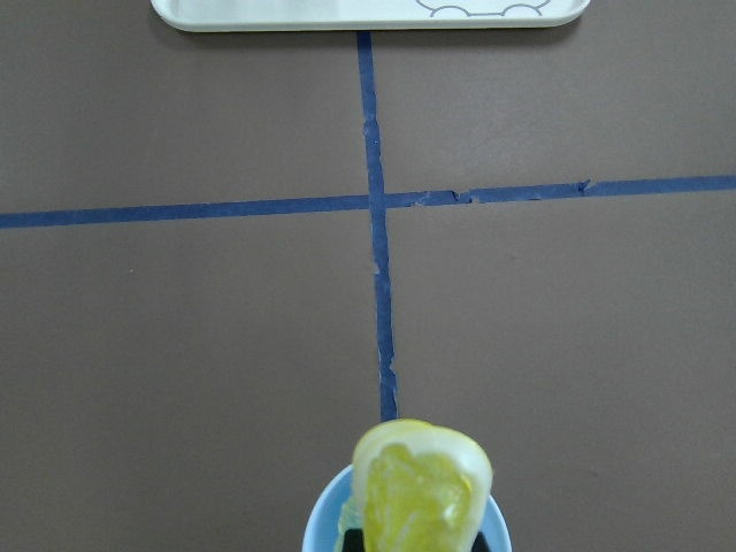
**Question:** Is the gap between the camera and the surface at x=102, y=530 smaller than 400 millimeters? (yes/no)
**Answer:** yes

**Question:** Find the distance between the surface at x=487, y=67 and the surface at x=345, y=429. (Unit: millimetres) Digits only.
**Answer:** 252

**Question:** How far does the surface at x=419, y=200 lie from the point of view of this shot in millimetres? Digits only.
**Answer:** 329

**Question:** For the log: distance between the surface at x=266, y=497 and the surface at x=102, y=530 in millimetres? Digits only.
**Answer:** 85

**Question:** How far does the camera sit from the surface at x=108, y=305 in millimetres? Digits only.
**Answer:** 308

